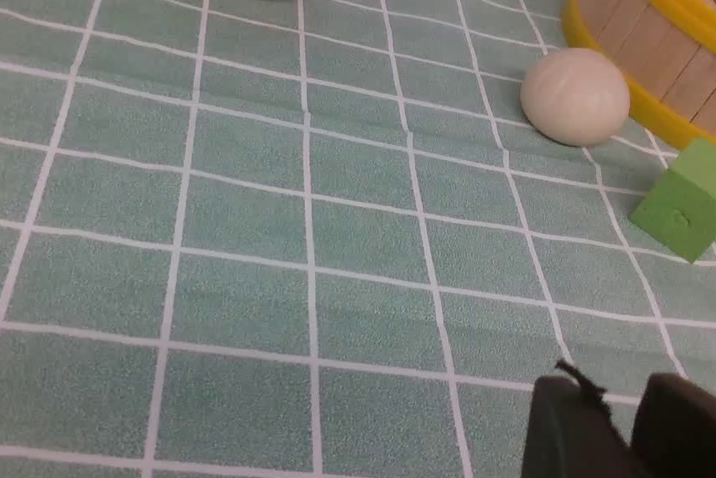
The width across the off-white bun at [574, 96] works out to 5 cm.
In this image, the depth of the off-white bun at [574, 96] is roughly 36 cm.
